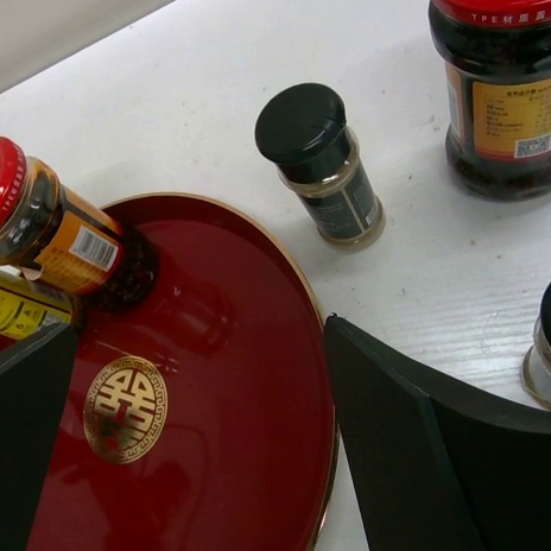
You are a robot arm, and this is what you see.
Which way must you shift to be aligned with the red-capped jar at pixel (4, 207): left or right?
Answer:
left
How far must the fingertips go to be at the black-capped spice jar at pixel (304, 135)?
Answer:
about 0.101 m
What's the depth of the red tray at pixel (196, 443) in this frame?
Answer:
about 0.280 m
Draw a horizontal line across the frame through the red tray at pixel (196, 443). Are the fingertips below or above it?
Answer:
above
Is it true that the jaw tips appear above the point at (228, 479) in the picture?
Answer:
yes
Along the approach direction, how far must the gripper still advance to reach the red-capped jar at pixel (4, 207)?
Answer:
about 0.094 m
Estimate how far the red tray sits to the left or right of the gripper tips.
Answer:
left: 0.005 m
